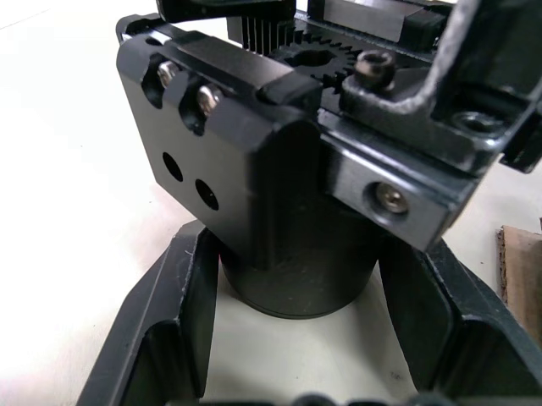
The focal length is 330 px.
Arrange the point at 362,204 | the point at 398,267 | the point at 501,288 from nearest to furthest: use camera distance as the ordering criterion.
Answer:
the point at 362,204, the point at 398,267, the point at 501,288

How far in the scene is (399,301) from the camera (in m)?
0.07

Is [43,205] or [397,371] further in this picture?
[43,205]

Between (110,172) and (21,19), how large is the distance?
0.600 ft

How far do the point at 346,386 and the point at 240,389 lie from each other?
0.082 ft

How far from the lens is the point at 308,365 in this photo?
8.0cm

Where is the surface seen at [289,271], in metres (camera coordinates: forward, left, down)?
(0.067, -0.003, 0.014)

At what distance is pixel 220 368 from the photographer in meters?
0.08

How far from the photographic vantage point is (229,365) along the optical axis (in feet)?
0.26

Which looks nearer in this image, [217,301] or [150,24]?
[150,24]

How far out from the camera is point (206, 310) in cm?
7.0

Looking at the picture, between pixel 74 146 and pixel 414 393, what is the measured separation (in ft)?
0.47

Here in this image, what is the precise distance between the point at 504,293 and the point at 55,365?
0.12 meters

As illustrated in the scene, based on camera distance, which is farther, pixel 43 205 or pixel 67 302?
pixel 43 205

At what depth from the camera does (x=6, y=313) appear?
8.8cm

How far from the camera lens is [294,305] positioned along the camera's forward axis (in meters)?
0.08

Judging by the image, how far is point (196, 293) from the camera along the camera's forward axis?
0.06m

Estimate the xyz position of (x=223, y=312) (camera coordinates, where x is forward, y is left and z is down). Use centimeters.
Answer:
(8.9, 1.3, 2.9)

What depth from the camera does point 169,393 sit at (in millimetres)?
61

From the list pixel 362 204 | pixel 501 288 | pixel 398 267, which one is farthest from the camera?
pixel 501 288

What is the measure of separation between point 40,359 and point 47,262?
0.094 ft

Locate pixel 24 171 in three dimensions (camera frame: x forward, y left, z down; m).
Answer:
(0.123, 0.094, -0.012)
